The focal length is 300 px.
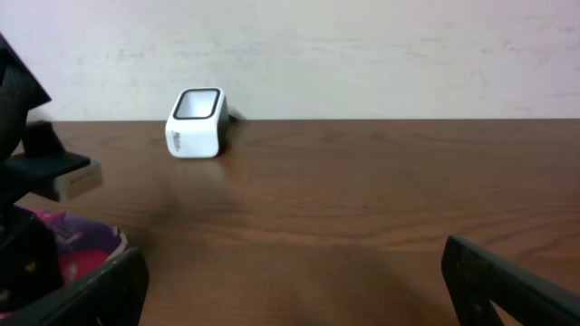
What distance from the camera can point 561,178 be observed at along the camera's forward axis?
0.39m

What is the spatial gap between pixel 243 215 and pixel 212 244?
0.181 ft

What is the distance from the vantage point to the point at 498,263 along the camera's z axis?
2.86 inches

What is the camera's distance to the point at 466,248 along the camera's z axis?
84 millimetres

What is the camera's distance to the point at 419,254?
0.29 metres

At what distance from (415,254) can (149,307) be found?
0.26 metres

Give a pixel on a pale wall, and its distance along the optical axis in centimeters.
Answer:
(381, 45), 51.2 centimeters

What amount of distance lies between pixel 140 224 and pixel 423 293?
32.1 centimetres

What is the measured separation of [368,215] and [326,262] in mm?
86

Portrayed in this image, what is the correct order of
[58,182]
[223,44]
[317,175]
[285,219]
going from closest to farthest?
[58,182] < [285,219] < [317,175] < [223,44]

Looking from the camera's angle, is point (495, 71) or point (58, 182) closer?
point (58, 182)

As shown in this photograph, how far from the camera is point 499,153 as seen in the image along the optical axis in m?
0.45

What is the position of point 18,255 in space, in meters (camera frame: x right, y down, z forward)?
(-0.172, 0.060, 0.186)

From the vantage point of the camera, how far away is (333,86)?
0.56m

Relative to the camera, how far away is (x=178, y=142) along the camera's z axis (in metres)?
0.47

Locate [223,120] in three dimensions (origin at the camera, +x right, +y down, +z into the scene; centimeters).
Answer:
(-11.3, -7.2, 51.8)

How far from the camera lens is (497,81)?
521 mm

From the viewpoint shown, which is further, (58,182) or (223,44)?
(223,44)
